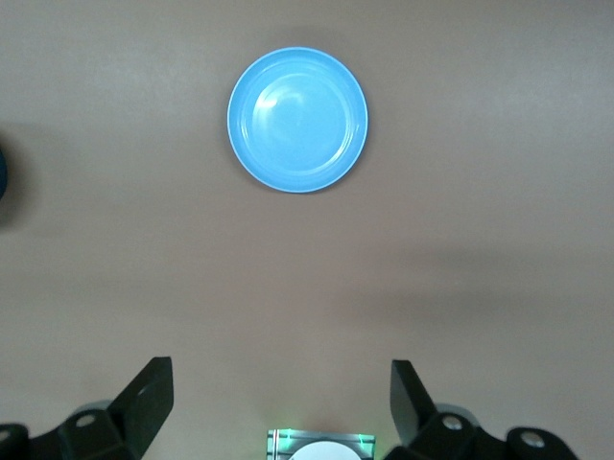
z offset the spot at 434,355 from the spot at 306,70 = 10.3 centimetres
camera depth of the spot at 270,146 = 54.7 centimetres
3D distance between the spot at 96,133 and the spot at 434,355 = 64.5 centimetres
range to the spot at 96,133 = 55.6 centimetres
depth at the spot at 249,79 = 52.0 centimetres
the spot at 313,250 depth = 58.9 centimetres
